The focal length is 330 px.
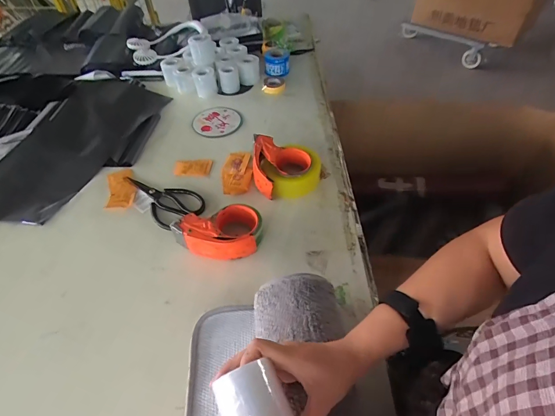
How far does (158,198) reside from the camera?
2.363 ft

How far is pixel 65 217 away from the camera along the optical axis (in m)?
0.702

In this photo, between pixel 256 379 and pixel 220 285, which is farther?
pixel 220 285

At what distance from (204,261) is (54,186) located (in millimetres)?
415

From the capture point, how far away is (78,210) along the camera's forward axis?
70.9cm

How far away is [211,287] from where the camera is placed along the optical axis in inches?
23.04

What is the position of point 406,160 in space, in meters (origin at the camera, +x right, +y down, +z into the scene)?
(0.569, -0.209, 1.446)

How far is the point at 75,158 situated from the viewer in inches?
31.84

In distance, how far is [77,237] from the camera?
0.663m

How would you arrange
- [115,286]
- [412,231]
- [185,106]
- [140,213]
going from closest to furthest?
1. [115,286]
2. [140,213]
3. [185,106]
4. [412,231]

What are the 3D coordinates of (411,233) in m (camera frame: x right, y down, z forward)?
(0.562, 0.108, 1.373)

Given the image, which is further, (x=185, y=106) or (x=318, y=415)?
(x=185, y=106)

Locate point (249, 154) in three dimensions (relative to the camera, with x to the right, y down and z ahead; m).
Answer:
(-0.069, -0.131, 0.809)

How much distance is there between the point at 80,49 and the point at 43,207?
0.808 metres

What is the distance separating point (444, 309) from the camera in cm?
37.3

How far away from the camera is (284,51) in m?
1.112

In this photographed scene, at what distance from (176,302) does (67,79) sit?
2.841 feet

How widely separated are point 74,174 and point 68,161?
4.8cm

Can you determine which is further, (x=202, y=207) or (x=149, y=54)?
(x=149, y=54)

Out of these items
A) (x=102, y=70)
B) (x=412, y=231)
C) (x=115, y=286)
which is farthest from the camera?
(x=412, y=231)

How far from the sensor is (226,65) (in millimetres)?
1010

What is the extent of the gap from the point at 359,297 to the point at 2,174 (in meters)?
0.778

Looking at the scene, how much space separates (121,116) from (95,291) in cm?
53.5
